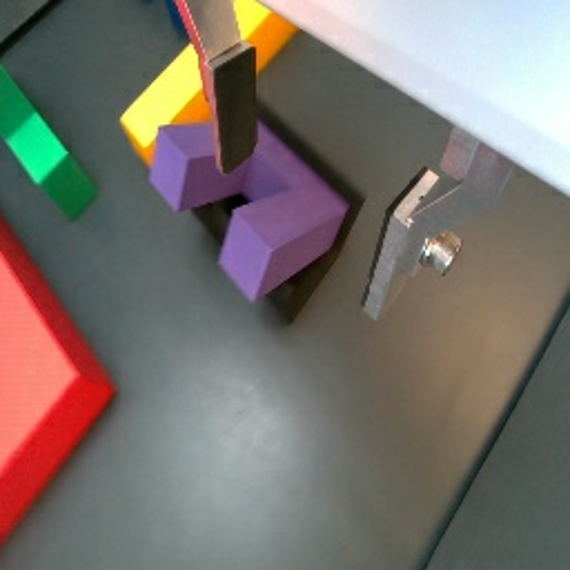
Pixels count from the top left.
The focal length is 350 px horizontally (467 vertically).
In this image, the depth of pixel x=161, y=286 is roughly 0.290 meters.
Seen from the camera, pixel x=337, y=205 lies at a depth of 0.256 meters.
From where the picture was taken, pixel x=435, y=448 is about 0.241 meters away.
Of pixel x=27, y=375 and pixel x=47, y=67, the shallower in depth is pixel x=27, y=375.
